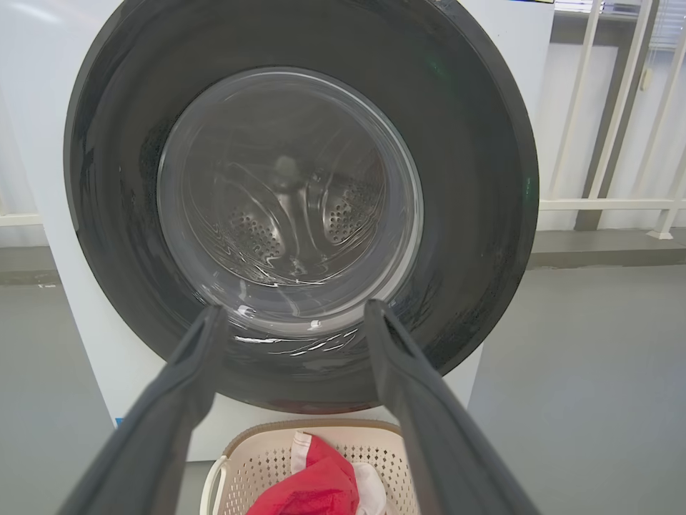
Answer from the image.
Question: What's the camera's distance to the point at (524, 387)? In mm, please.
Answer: Around 766 mm.

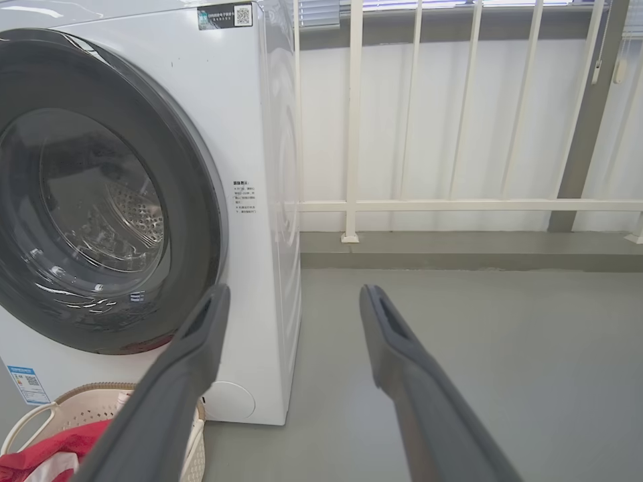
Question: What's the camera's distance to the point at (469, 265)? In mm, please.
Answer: Around 1178 mm.

